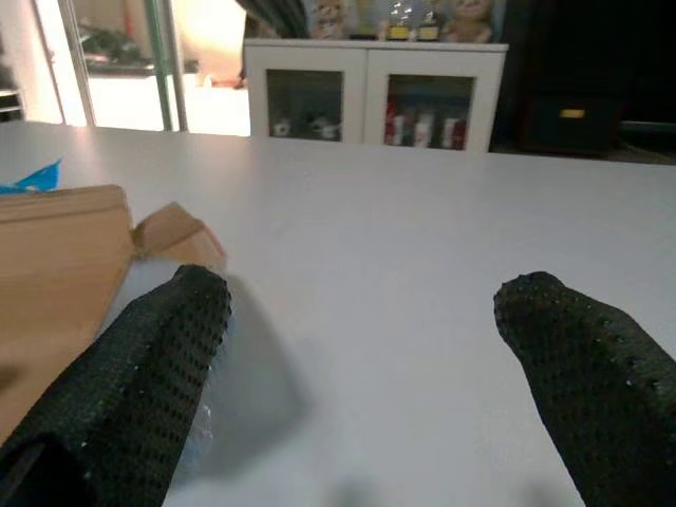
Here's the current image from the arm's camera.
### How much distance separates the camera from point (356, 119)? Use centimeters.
120.2

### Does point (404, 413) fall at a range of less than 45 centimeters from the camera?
Yes.

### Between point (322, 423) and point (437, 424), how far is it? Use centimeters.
5.4

